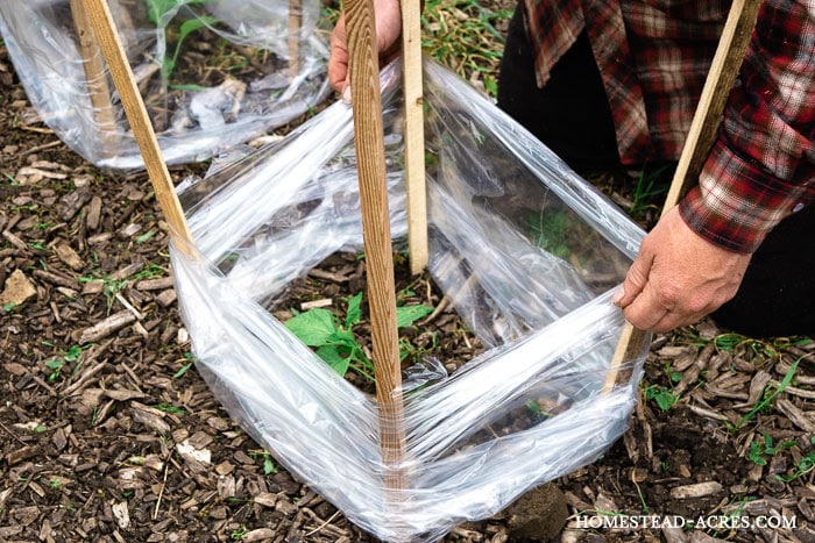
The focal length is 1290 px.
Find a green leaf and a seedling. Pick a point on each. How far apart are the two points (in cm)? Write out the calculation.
Green leaf: pixel (313, 327), depth ≈ 135.7 cm
Seedling: pixel (342, 334), depth ≈ 137.7 cm
Gap in the image plane ≈ 3.1 cm
Depth gap = 137.7 − 135.7 = 2.0 cm
Straight-line distance = √(gap in the image plane² + depth gap²) = √(3.1² + 2.0²) = 3.7 cm
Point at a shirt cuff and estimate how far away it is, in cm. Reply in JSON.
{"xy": [737, 201], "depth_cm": 111.2}
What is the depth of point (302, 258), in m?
1.550
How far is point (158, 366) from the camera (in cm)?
146.4
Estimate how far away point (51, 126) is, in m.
1.727
